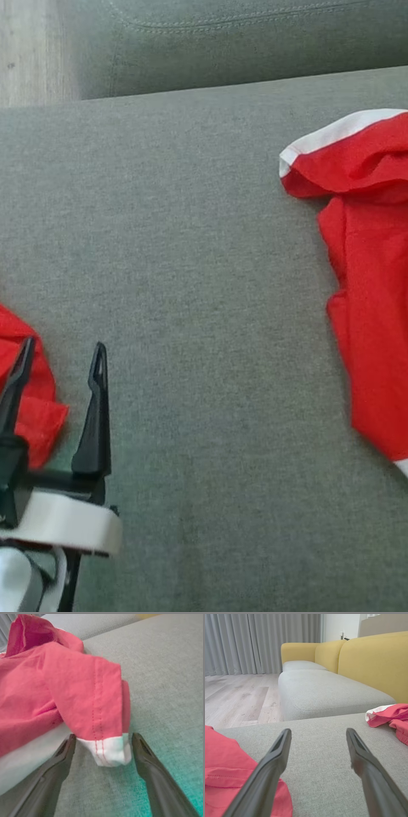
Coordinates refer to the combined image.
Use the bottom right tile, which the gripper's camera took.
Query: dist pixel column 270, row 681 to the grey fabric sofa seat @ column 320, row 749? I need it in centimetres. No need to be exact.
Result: Estimated: 255 cm.
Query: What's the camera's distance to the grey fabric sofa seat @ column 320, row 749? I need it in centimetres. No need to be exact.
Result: That's 26 cm.
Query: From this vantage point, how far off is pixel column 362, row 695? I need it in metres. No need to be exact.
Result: It's about 0.67 m away.
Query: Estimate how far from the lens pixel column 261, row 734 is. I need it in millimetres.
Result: Depth: 313 mm.
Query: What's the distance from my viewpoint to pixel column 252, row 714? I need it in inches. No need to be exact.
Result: Looks like 52 in.
